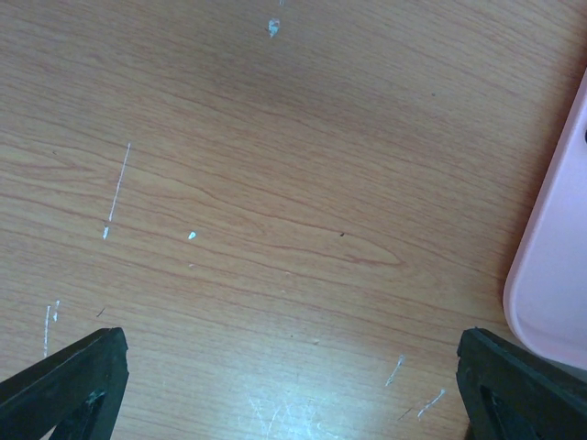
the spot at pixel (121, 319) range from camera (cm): 17
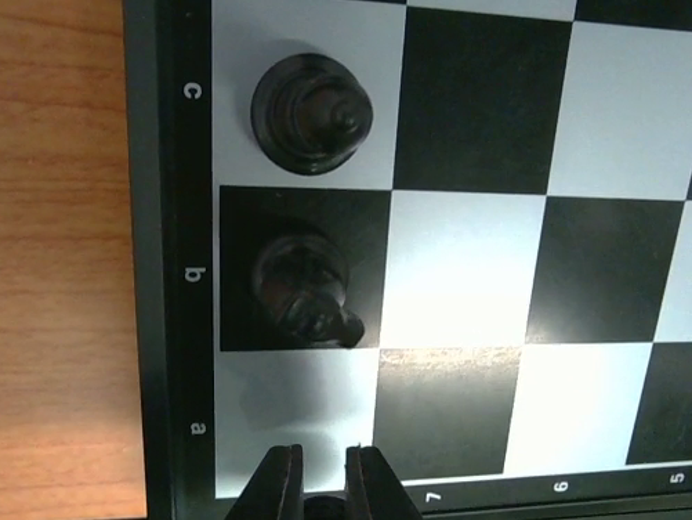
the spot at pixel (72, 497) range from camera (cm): 12
